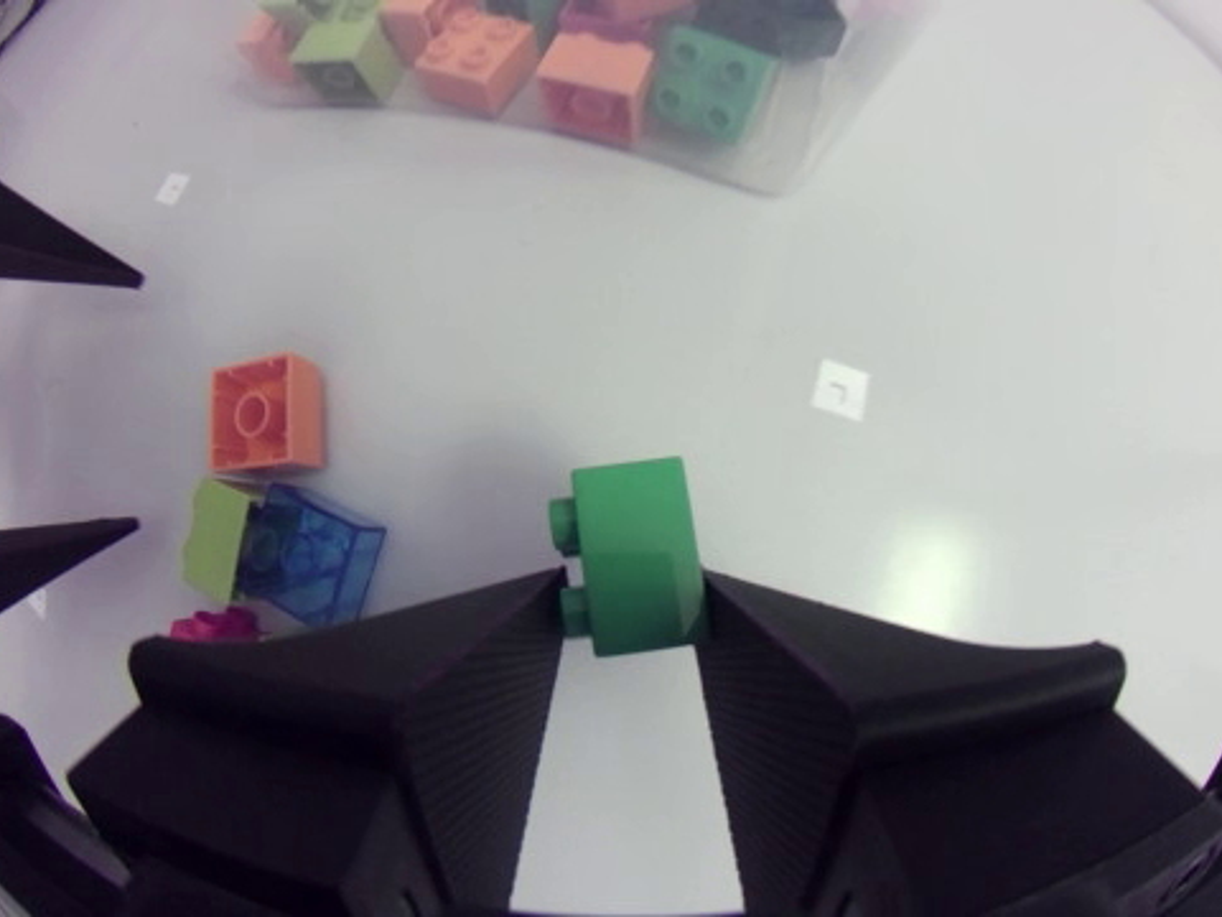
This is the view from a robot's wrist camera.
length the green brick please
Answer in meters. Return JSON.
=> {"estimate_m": 0.033}
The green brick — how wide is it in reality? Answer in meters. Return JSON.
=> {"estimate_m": 0.020}
